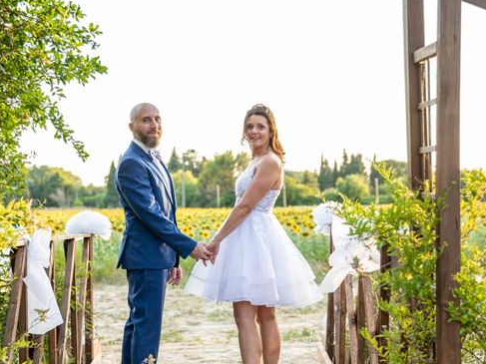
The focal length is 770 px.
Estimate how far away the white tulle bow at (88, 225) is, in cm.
506.6
